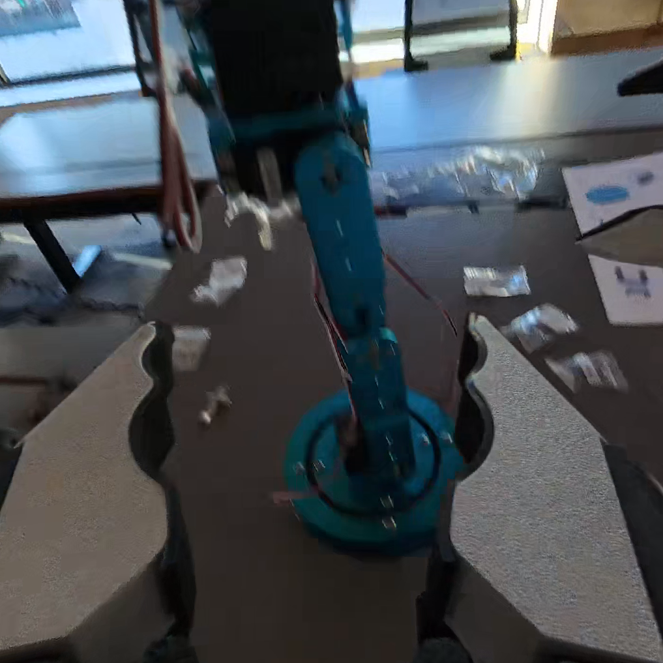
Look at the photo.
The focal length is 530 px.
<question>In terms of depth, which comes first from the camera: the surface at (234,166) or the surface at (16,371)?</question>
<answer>The surface at (234,166).</answer>
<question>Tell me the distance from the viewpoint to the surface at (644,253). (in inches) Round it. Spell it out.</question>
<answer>Seven inches.</answer>
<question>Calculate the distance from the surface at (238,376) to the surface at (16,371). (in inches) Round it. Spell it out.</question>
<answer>Thirty-three inches.</answer>
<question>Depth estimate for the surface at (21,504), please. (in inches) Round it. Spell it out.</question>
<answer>Three inches.</answer>
